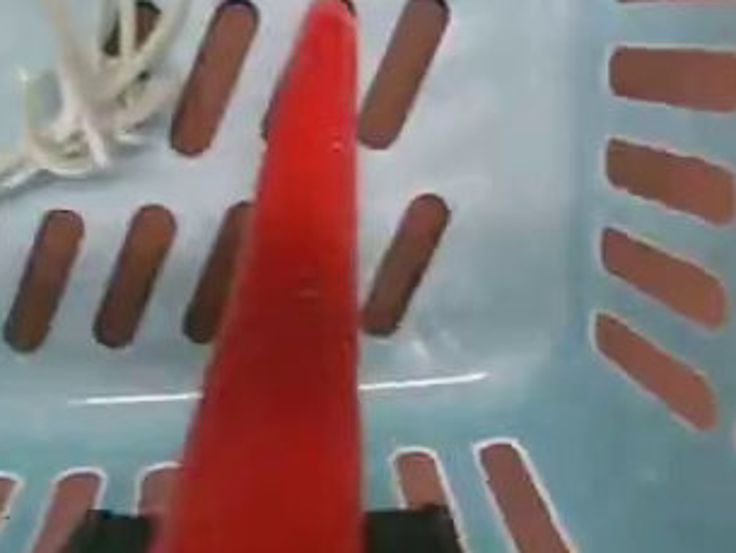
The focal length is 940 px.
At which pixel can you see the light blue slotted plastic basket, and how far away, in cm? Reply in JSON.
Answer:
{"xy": [729, 271], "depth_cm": 16.4}

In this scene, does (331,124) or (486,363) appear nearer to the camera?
(331,124)

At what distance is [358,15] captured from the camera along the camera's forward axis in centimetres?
21.1

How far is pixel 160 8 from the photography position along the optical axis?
0.21 meters

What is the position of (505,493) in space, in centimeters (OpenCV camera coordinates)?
(2.9, 4.7, 20.3)

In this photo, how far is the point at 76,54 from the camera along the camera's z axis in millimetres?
205

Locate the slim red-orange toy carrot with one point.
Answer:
[271, 467]

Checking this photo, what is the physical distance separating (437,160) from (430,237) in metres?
0.02

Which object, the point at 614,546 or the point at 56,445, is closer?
the point at 614,546

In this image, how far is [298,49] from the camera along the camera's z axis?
0.20m

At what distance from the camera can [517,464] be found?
211 millimetres

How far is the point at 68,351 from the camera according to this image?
0.736 feet

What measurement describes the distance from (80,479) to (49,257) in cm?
5.2

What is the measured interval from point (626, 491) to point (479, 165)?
0.08m

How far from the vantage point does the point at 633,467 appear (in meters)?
0.19

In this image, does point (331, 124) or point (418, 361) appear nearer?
point (331, 124)

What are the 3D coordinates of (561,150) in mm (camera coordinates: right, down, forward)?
(45, -30, 221)

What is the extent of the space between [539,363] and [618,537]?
0.06 m

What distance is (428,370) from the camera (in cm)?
23.2
